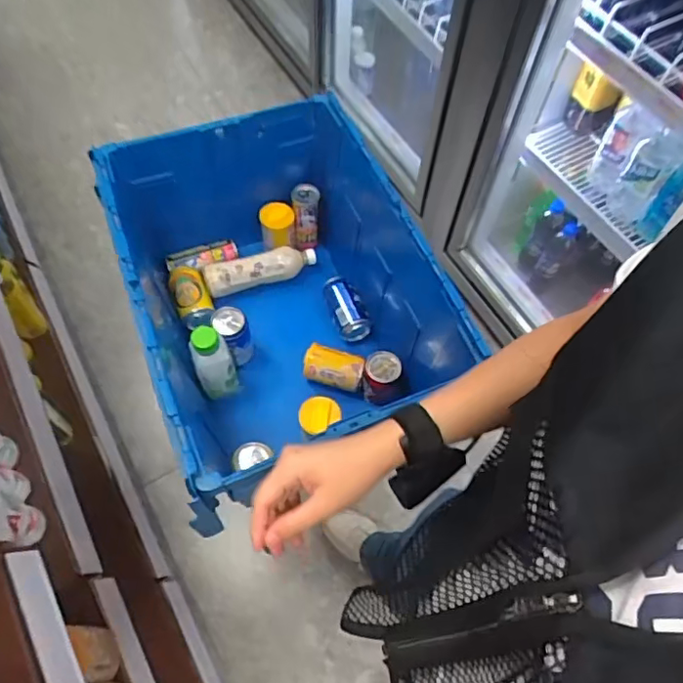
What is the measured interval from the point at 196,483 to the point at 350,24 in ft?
4.374

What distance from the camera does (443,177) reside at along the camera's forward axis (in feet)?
4.721

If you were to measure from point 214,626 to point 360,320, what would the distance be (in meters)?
0.740

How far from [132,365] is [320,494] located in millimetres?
1245

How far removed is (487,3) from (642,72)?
0.295 m

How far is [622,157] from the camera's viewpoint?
105.6 centimetres

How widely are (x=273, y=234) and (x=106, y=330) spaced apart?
664mm

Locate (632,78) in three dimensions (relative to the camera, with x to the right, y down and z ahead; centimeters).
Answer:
(47.2, -42.6, 92.1)

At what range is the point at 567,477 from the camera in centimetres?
28.6

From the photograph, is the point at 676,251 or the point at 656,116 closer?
the point at 676,251

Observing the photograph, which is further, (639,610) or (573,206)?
(573,206)

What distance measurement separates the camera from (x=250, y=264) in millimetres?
1053

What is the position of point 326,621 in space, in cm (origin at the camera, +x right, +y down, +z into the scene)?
(-3.1, 60.3, 122.3)

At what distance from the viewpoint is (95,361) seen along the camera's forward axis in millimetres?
1511

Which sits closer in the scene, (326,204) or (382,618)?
(382,618)

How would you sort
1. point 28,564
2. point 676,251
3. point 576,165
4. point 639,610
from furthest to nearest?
point 576,165, point 28,564, point 676,251, point 639,610

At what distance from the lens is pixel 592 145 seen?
3.892ft

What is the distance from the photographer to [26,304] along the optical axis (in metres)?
1.295

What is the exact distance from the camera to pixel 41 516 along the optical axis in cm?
88.5

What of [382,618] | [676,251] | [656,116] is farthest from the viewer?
[656,116]

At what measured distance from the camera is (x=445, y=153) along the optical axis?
1378 mm

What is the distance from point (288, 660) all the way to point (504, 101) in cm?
117.9

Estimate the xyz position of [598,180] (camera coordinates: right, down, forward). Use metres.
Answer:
(0.521, -0.326, 1.150)
